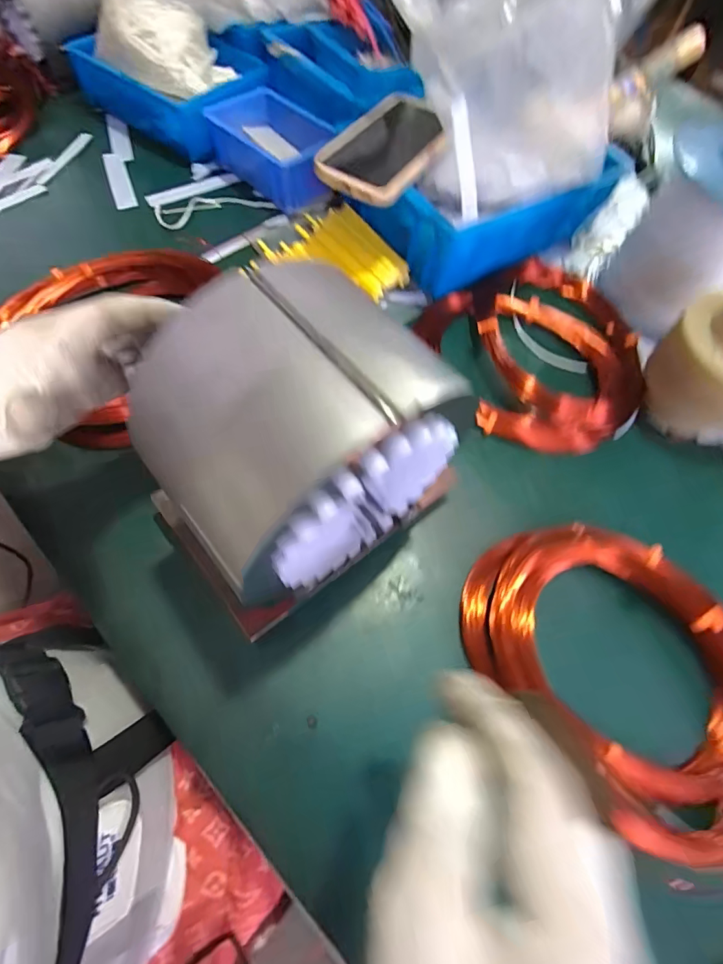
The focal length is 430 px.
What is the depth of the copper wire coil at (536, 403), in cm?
43.3
